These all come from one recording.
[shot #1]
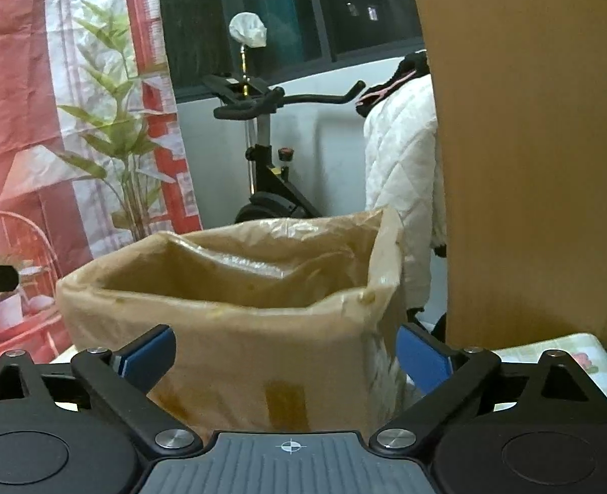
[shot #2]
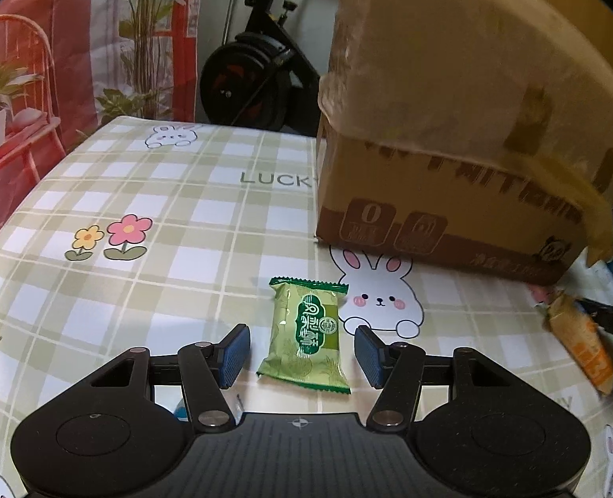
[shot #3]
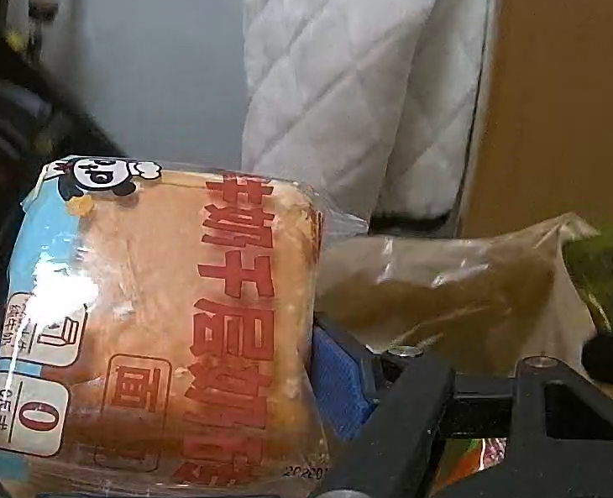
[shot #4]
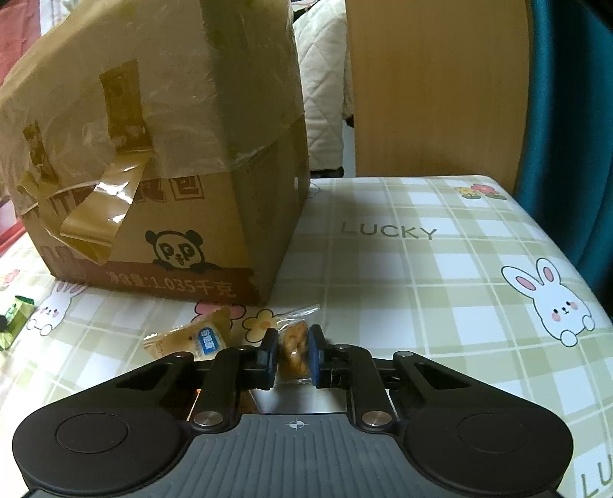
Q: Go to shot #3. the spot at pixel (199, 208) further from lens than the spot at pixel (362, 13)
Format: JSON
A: {"estimate": false}
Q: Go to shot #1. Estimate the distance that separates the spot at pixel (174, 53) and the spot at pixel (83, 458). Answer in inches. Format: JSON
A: {"estimate_in": 70.5}
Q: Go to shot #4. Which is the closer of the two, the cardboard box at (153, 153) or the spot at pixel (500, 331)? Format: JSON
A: {"estimate": "cardboard box at (153, 153)"}
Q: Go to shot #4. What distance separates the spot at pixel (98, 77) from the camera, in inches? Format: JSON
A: {"estimate_in": 4.0}
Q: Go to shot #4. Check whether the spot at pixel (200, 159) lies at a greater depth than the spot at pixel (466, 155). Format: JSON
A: {"estimate": false}
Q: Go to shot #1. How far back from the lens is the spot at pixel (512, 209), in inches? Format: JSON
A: {"estimate_in": 19.0}
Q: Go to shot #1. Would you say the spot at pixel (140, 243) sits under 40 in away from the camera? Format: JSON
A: {"estimate": true}
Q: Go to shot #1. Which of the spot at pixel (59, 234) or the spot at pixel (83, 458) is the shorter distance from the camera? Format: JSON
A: {"estimate": "spot at pixel (83, 458)"}
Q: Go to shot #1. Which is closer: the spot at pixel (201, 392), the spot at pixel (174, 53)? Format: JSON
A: {"estimate": "spot at pixel (201, 392)"}
